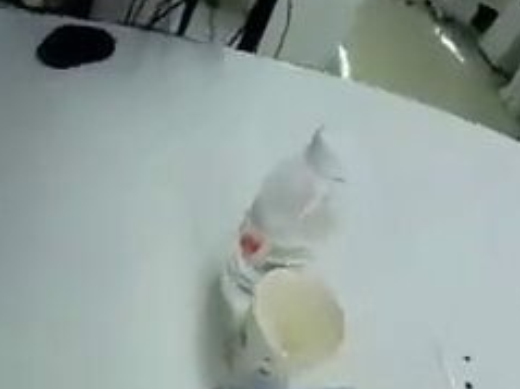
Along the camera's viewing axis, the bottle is 29.4 centimetres out.
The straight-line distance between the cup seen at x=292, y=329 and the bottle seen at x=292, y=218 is 7.2 centimetres.
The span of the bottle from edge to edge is 5.2 centimetres.
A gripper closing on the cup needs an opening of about 6.4 centimetres.
